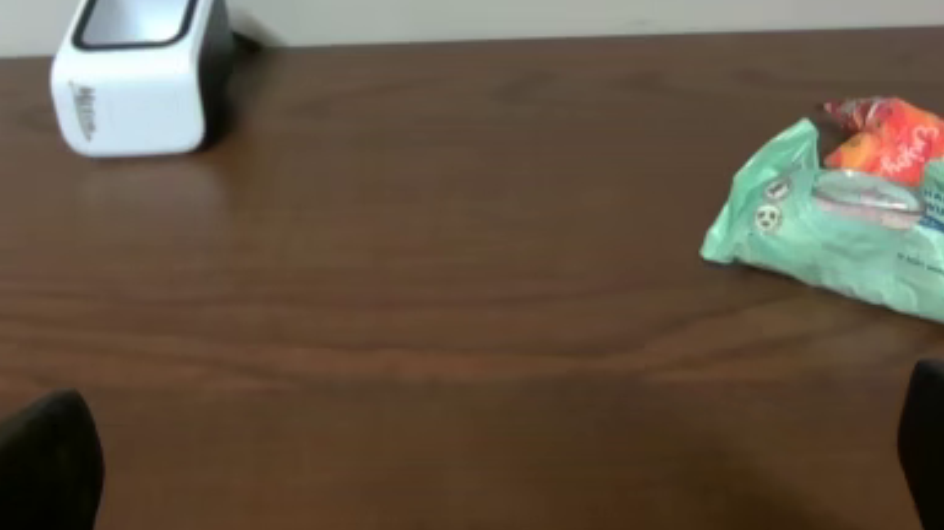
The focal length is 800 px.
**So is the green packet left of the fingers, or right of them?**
right

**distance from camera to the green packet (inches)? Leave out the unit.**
13.2

